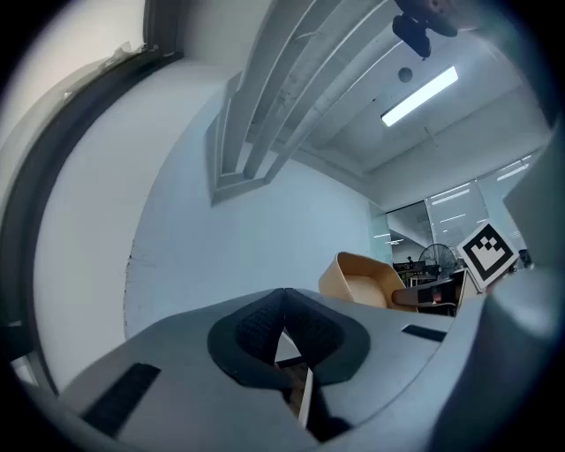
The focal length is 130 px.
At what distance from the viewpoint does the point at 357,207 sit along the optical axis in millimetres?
2467

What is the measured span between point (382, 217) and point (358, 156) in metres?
1.68

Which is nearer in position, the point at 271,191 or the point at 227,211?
the point at 227,211

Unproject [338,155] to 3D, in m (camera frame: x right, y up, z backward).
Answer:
(1.246, 1.571, -2.716)

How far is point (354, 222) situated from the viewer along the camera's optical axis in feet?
7.52

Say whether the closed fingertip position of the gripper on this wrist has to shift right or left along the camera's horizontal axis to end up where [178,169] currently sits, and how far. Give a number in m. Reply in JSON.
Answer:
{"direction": "left", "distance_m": 0.351}

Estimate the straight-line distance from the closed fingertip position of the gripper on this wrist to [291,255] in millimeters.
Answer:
1458

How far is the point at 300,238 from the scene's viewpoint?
1.64m

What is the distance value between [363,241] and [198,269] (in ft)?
8.63

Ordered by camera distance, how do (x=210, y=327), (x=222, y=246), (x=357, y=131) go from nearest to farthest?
1. (x=210, y=327)
2. (x=222, y=246)
3. (x=357, y=131)

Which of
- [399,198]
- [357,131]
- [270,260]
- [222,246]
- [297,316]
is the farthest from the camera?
[399,198]

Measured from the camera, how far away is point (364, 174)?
124.54 inches

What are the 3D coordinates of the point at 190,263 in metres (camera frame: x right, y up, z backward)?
(-0.843, -0.352, -1.030)

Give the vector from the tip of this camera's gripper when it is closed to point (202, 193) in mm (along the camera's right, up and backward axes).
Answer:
(-563, 264, -706)

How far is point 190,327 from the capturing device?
4.8cm

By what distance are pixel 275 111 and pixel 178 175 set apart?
740 millimetres

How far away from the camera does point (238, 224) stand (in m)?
1.32

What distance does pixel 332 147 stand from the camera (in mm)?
2683

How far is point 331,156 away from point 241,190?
7.089 feet

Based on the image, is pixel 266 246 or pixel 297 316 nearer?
pixel 297 316

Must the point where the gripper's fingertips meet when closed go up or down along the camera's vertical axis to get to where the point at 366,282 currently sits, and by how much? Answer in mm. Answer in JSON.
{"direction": "down", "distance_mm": 45}

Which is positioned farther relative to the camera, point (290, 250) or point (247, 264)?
point (290, 250)

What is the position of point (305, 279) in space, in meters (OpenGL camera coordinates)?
(0.270, -0.675, -1.552)

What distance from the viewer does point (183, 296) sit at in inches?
33.70

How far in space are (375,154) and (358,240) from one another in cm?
226.7

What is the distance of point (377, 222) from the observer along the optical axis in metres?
2.78

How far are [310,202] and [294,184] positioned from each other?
0.34 metres
